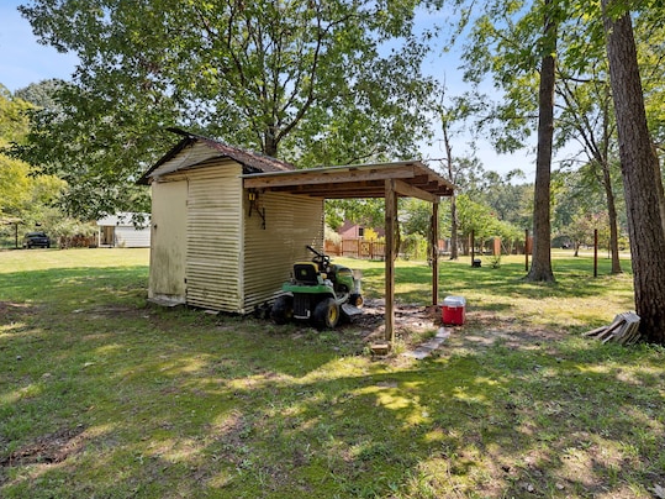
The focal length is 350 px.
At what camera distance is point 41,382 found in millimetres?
3573

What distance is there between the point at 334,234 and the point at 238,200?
624 inches

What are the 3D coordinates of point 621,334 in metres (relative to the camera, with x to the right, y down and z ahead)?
(3.87, 1.13, 4.44)

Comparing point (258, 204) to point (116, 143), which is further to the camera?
point (116, 143)

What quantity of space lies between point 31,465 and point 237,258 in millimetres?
4135

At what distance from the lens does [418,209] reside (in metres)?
23.1

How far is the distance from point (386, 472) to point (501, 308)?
560 centimetres

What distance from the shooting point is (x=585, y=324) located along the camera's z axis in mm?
5465

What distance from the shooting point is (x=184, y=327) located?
565 centimetres

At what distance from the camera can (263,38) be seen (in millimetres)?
10731

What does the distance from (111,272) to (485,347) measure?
12.3m

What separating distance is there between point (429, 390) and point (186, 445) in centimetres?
210

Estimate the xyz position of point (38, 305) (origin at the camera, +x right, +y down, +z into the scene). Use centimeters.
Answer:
(-544, 104, 685)

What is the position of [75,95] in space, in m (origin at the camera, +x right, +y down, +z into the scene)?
(-5.60, -3.37, 7.97)

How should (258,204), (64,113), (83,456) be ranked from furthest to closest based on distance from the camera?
(64,113) > (258,204) > (83,456)

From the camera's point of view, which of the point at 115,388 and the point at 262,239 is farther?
the point at 262,239

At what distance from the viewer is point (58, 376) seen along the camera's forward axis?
3.73 meters

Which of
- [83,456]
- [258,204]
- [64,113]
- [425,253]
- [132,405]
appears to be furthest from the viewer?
[425,253]

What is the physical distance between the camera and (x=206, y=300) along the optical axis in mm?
6693

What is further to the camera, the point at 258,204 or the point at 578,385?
the point at 258,204

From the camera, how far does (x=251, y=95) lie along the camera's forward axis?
33.4 ft

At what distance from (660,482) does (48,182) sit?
58.4 ft

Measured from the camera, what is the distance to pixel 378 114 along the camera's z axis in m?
10.7
